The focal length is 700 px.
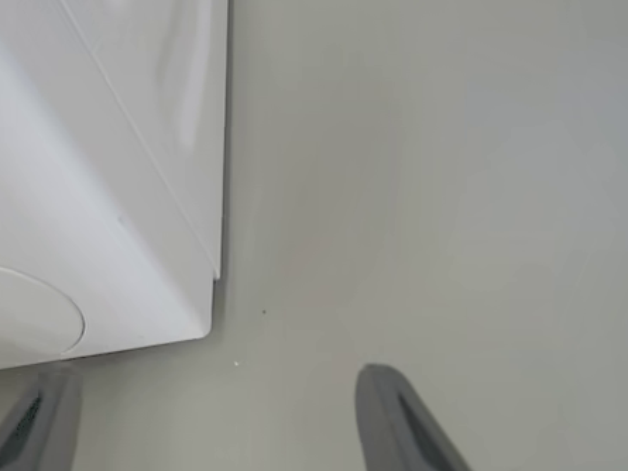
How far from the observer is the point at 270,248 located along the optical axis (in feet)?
1.334

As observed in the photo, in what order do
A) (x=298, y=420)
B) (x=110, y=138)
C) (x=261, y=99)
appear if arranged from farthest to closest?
(x=261, y=99)
(x=298, y=420)
(x=110, y=138)

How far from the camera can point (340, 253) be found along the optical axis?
1.295 feet

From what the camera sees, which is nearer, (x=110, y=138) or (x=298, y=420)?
(x=110, y=138)

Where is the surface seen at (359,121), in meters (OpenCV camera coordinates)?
(0.026, -0.070, 0.447)

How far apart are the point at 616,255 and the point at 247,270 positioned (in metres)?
0.185

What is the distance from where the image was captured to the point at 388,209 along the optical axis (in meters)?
0.404

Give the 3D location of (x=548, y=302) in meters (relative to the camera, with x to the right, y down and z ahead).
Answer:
(0.109, 0.032, 0.352)

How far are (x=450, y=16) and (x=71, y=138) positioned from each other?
1.042 feet

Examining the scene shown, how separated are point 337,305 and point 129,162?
0.476ft

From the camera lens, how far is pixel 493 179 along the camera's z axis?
39.9 cm

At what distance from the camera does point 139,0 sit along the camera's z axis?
1.093 feet

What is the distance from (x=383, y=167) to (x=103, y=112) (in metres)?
0.196

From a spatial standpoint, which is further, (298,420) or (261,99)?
(261,99)

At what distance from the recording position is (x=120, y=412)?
0.369 metres

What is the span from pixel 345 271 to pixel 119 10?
17.8 cm

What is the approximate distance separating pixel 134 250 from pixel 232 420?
11.5cm

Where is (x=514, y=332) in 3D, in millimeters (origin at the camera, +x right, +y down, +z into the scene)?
(93, 46, 347)

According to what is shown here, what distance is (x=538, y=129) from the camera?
411mm

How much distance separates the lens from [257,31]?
519mm

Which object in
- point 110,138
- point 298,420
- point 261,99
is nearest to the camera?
point 110,138

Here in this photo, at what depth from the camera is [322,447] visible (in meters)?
0.334

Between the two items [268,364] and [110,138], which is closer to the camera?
[110,138]
